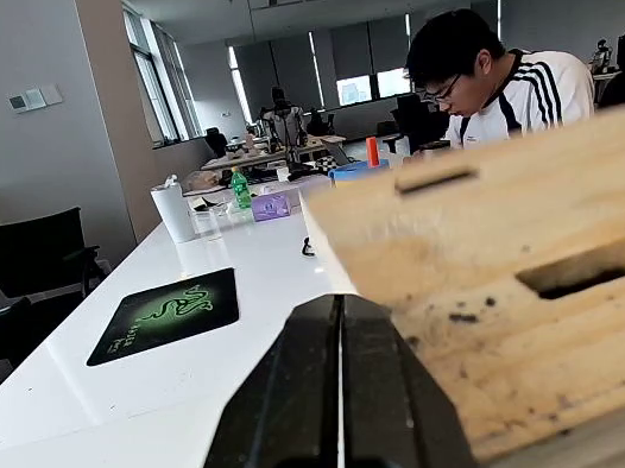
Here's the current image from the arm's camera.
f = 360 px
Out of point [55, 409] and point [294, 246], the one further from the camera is point [294, 246].
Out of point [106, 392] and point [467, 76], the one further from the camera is point [467, 76].
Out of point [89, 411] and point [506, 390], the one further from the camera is point [89, 411].
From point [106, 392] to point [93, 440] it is nine centimetres.
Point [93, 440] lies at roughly forty centimetres from the camera.
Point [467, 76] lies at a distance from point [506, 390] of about one hundred six centimetres.
